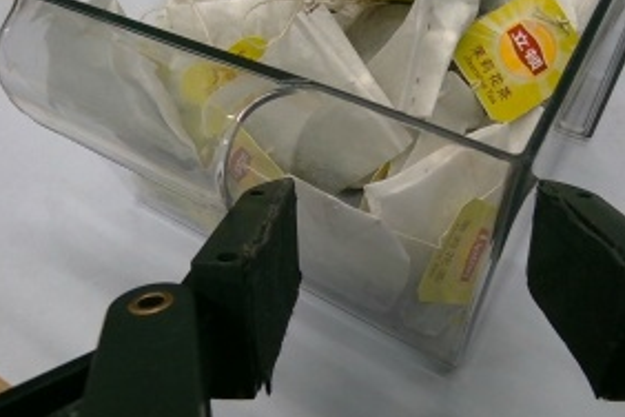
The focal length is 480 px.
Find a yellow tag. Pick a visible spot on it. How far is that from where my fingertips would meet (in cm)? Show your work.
Where the fingertips would meet: pixel (414, 227), depth ≈ 11.2 cm
Yellow tag: pixel (519, 43), depth ≈ 12.8 cm
Ahead = object depth − fingertip depth = 12.8 − 11.2 = 1.6 cm
Right of the fingertips ≈ 3.0 cm
Down from the fingertips ≈ -4.8 cm
Distance = √(ahead² + right² + down²) = √(1.6² + 3.0² + (-4.8)²) = 5.9 cm
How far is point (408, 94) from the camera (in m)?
0.11
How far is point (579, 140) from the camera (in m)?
0.20
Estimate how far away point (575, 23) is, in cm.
13.4
